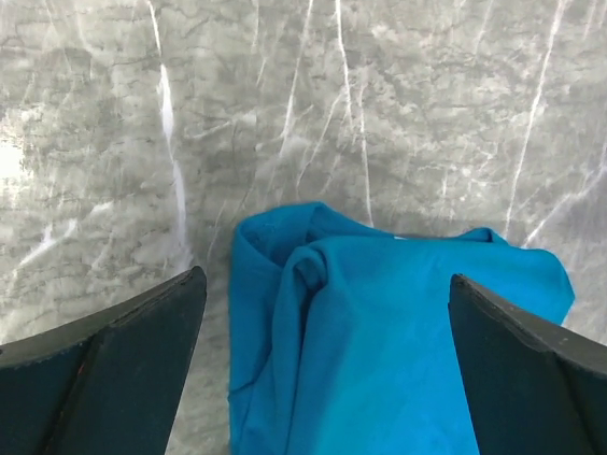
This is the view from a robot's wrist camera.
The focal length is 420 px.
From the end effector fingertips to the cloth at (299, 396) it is 79 millimeters.
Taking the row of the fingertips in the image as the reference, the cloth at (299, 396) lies below it.
